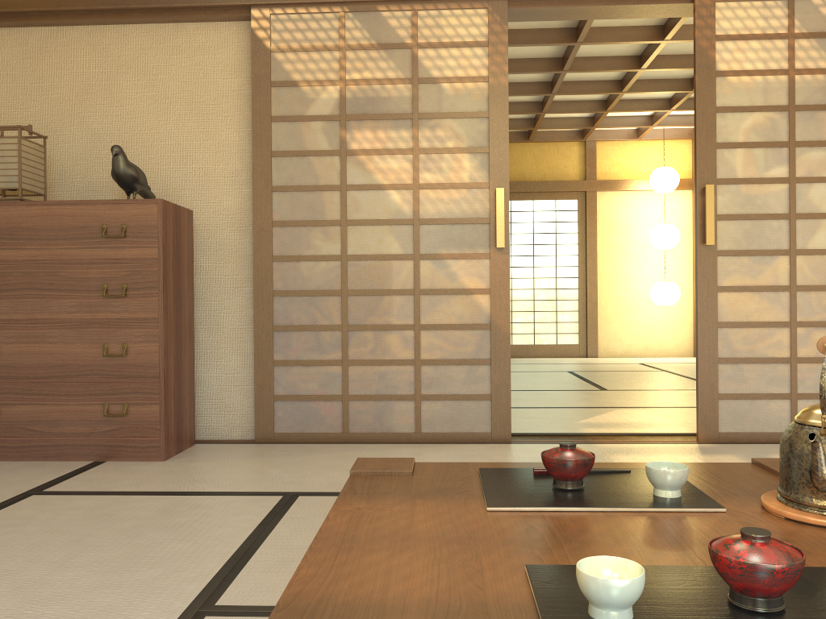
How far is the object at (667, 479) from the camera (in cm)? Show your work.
Opposite edges: (645, 471), (688, 471)
Actual size ~ 7.8 cm
Size in the image = 688 - 645 = 43 px
Focal length ~ 720 px
Depth = focal length * actual size / size in the image = 720 * 7.8 / 43 = 130.6 cm
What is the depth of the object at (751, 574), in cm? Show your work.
Opposite edges: (711, 559), (805, 559)
Actual size ~ 10.7 cm
Size in the image = 805 - 711 = 94 px
Depth = focal length * actual size / size in the image = 720 * 10.7 / 94 = 82.0 cm
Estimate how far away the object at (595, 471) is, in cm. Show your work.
Opposite edges: (533, 471), (631, 471)
Actual size ~ 20.0 cm
Size in the image = 631 - 533 = 98 px
Depth = focal length * actual size / size in the image = 720 * 20.0 / 98 = 146.9 cm
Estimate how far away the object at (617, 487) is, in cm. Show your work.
Opposite edges: (483, 496), (712, 498)
Actual size ~ 43.4 cm
Size in the image = sqrt((712 - 483)**2 + (498 - 496)**2) = 229 px
Depth = focal length * actual size / size in the image = 720 * 43.4 / 229 = 136.5 cm
